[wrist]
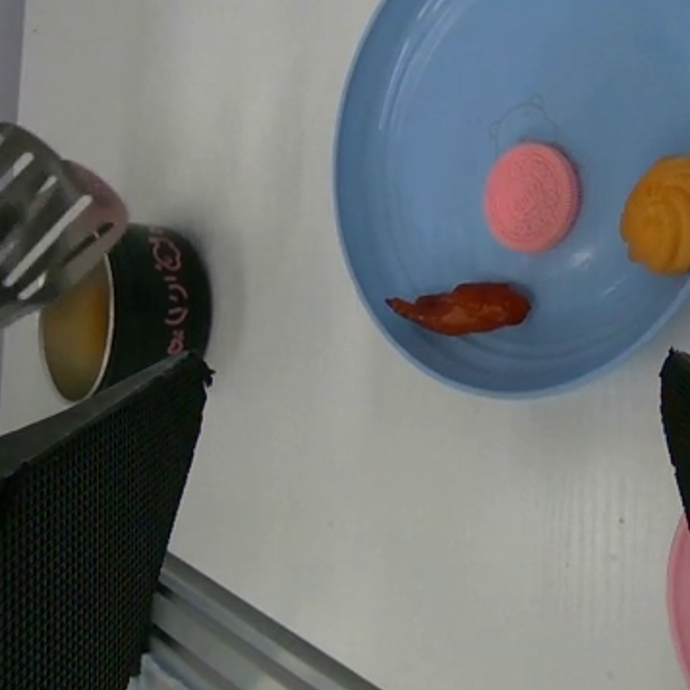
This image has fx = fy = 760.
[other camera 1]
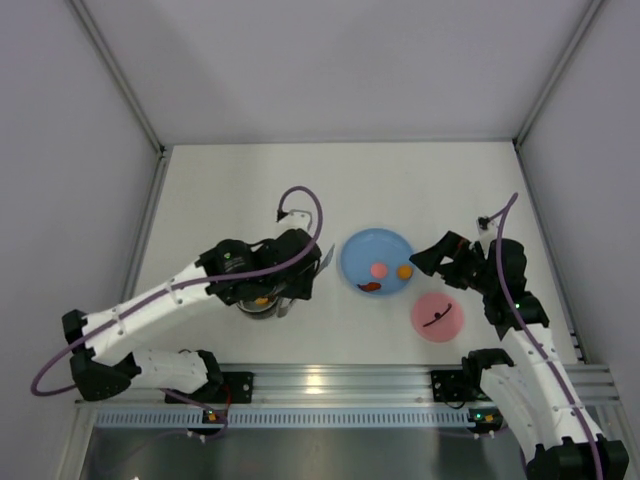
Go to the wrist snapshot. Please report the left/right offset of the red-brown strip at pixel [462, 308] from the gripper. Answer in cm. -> 1.1 cm to the right
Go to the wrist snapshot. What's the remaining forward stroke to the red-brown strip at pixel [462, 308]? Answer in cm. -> Roughly 10.4 cm
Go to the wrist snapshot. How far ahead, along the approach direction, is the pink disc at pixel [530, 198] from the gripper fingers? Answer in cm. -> Roughly 13.4 cm
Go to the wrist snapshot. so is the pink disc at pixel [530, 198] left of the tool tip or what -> No
